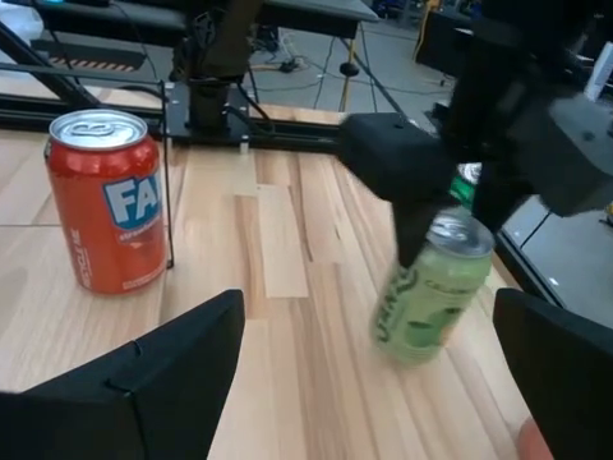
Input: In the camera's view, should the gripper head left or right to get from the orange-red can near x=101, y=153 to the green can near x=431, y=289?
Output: right
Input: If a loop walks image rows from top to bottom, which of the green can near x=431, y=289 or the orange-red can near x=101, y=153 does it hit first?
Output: the orange-red can
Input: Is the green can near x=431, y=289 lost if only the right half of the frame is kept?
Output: no
